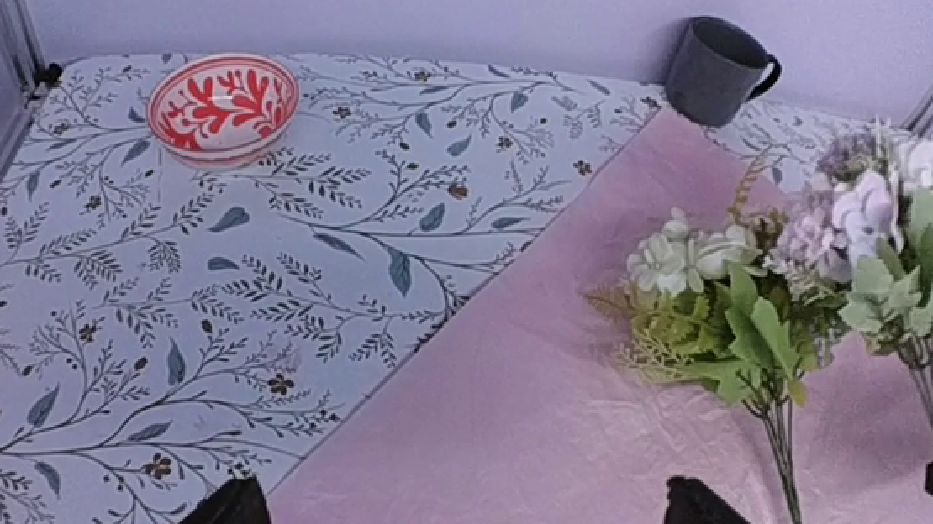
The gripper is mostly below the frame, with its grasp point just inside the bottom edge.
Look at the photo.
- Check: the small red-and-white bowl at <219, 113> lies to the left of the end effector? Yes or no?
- yes
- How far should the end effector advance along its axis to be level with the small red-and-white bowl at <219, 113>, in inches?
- Approximately 14.3 in.
